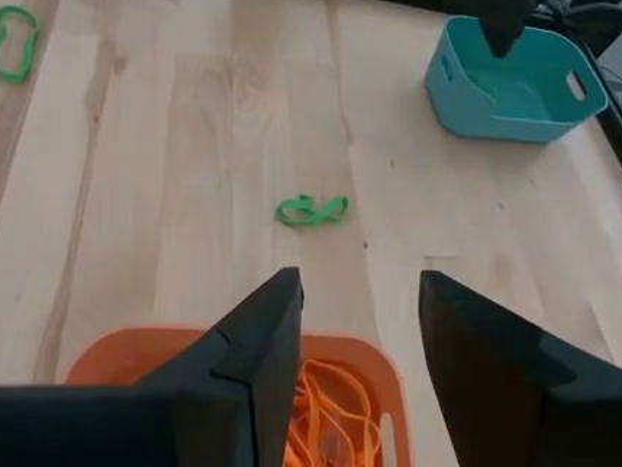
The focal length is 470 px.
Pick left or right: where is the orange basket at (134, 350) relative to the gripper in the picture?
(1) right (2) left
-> 2
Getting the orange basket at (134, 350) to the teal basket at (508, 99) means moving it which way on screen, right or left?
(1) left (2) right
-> 2
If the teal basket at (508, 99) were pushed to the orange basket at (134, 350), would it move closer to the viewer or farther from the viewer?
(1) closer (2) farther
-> 1
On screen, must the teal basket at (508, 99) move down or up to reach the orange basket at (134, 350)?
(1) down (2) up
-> 1
